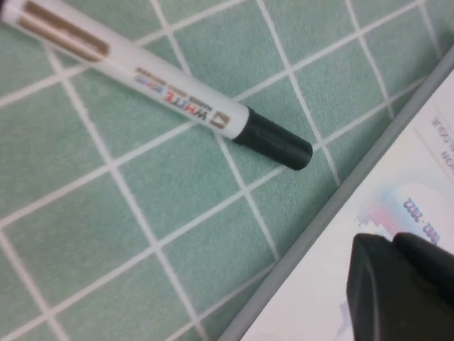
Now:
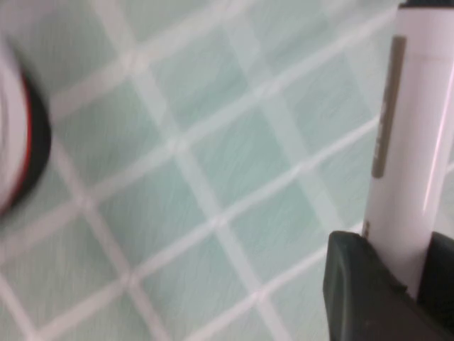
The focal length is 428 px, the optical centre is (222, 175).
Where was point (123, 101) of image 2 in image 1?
out of view
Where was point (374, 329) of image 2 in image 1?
on the gripper
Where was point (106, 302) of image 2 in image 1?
[29, 93]
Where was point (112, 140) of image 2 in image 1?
out of view
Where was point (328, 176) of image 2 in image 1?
out of view
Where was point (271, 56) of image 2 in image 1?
out of view
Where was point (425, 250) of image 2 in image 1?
on the gripper
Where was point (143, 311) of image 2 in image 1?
[76, 109]
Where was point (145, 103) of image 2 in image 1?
out of view
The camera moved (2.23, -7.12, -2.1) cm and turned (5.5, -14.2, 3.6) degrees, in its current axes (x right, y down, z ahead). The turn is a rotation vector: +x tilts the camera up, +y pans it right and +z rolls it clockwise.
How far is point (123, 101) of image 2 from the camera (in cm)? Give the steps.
Match in image 1: out of view, so can't triangulate
Depth: about 20.5 cm
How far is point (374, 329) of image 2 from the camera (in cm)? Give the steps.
Match in image 1: it moves with the camera, so can't triangulate
Depth: about 6.9 cm
